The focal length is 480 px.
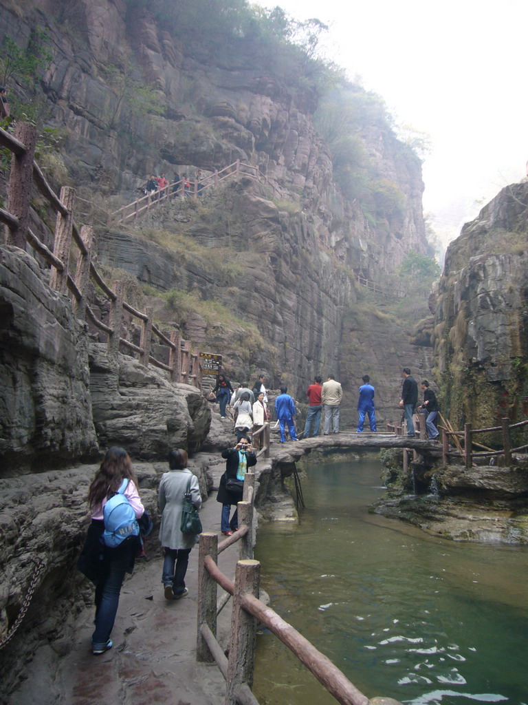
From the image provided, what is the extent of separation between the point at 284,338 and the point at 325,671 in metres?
28.0

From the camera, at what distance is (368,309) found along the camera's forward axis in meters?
41.6

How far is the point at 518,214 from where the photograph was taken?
20625 mm

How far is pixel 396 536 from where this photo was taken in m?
11.7

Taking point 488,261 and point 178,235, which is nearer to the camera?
point 488,261

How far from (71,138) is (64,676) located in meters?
29.2

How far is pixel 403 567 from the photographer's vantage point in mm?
9164

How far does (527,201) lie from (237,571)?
22.2 meters

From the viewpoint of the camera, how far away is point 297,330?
3195 cm

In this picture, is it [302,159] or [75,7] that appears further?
[302,159]

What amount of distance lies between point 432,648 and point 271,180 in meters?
36.9

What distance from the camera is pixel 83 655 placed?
12.3ft

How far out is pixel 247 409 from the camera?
11.9m

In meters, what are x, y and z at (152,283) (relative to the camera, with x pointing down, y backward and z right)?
(-3.28, -22.94, -5.30)

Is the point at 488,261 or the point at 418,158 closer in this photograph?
the point at 488,261

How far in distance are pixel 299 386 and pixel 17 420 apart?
93.6ft

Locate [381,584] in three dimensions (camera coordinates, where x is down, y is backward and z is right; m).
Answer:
(3.91, -8.18, 1.98)

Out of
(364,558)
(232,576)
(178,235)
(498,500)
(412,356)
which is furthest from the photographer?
(412,356)

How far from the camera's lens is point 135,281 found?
20.8 m

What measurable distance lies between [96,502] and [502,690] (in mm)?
4611

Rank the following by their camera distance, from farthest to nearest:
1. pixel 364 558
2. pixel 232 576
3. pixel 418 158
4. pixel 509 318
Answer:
pixel 418 158 > pixel 509 318 > pixel 364 558 > pixel 232 576

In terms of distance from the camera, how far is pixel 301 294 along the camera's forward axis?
33.0 metres

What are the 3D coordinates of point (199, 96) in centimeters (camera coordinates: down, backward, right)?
(-2006, -3797, -510)
